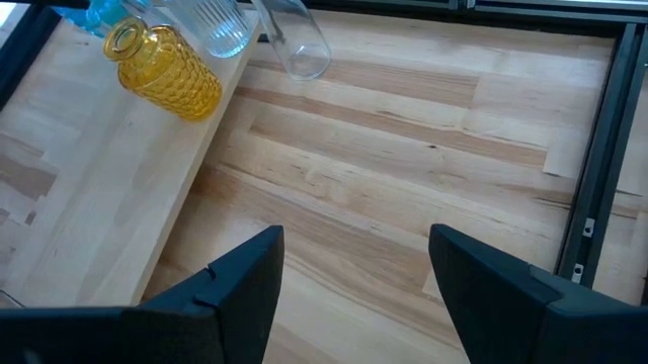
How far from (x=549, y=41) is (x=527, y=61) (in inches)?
1.12

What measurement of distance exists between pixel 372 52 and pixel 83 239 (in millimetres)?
388

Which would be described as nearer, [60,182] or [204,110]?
[204,110]

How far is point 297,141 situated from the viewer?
371 millimetres

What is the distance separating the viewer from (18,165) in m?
0.51

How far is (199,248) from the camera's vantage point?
36.6cm

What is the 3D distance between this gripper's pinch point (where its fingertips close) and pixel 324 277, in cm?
21.9

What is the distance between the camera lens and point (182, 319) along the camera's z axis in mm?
45

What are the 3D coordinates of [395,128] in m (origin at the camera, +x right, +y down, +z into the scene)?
(0.067, -0.055, 0.339)

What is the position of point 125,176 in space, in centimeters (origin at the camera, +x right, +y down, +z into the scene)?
(-23.5, -0.7, 37.1)

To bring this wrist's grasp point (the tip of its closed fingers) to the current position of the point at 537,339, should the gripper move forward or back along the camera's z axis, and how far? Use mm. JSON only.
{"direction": "back", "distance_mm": 49}

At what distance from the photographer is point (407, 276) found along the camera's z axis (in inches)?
11.52

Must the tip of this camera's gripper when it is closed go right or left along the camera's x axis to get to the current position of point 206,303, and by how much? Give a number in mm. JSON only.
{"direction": "left", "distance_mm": 33}

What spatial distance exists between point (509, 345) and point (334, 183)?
0.911ft

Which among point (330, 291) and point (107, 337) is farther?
point (330, 291)

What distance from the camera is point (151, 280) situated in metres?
0.37

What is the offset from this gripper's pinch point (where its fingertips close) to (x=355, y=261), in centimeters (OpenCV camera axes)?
(1.3, 5.6, 20.1)

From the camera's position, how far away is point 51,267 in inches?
14.30

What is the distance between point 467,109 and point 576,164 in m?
0.10

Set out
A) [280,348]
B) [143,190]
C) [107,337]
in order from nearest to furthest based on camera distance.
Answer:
[107,337] < [280,348] < [143,190]

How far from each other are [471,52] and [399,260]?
228mm

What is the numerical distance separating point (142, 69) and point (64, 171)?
0.23 metres

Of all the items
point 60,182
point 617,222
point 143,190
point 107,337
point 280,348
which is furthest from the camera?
point 60,182

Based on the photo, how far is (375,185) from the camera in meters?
0.33

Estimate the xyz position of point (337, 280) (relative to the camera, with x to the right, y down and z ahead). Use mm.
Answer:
(7, 93, 310)

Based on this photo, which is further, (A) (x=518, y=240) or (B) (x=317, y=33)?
(B) (x=317, y=33)

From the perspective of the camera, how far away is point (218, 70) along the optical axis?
37.5 cm
